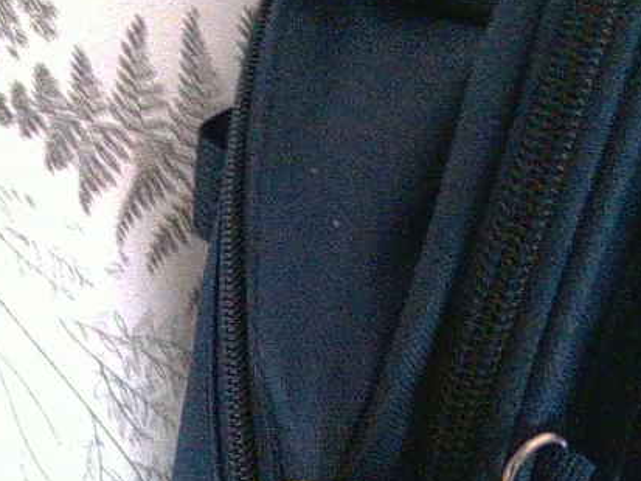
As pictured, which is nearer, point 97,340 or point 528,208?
point 528,208

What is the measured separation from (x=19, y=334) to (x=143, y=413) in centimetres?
4.3

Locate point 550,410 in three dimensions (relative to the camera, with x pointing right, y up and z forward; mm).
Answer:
(33, -25, 86)

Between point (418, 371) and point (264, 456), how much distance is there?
32 millimetres

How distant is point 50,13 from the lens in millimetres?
176

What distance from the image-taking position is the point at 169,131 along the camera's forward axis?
19.0cm

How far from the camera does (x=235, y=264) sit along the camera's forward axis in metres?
0.107

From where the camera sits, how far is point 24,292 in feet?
0.552

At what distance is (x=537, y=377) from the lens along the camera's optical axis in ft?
0.282

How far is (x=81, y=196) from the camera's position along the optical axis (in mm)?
177

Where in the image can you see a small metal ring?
[536, 478]

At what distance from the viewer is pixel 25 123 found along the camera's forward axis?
0.562ft

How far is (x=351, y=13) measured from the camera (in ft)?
0.451

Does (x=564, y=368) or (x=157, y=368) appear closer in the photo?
(x=564, y=368)

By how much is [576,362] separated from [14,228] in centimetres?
14.9

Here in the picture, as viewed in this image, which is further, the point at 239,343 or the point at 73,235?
the point at 73,235

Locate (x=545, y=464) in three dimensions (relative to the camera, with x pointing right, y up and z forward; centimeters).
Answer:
(3.3, -3.3, 8.6)

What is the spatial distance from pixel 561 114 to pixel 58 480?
163mm
